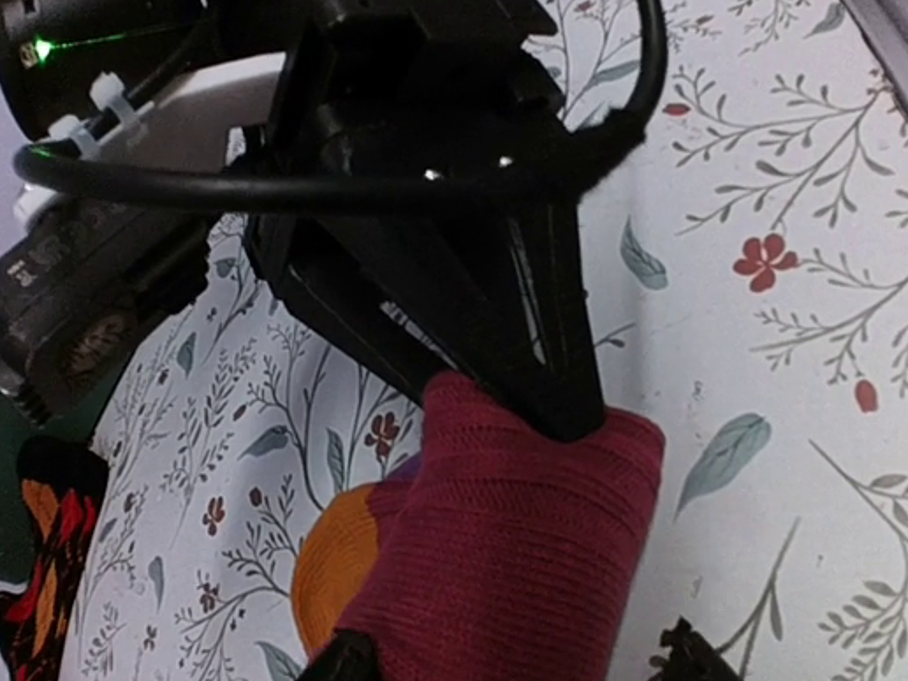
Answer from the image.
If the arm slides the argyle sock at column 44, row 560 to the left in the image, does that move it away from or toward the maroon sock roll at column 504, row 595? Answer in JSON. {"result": "away from"}
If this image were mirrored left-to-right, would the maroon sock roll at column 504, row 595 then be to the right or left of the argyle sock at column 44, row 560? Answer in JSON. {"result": "left"}
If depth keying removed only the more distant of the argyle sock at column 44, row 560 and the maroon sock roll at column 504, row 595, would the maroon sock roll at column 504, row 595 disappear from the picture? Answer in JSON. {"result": "no"}
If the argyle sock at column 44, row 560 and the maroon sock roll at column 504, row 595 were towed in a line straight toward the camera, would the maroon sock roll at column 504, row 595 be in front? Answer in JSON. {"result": "yes"}
